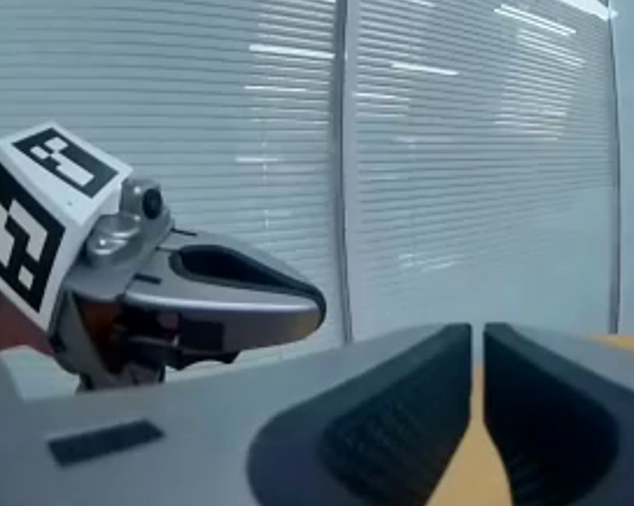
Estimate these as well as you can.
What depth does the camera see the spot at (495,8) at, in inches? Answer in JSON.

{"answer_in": 29.4}

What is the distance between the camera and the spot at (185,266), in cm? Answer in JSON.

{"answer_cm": 23.9}

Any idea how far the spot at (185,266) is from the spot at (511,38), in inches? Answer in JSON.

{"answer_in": 40.4}

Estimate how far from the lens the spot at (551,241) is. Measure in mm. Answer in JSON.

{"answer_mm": 962}

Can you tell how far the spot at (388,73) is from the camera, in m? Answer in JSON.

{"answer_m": 0.741}

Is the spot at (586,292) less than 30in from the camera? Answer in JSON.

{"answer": false}

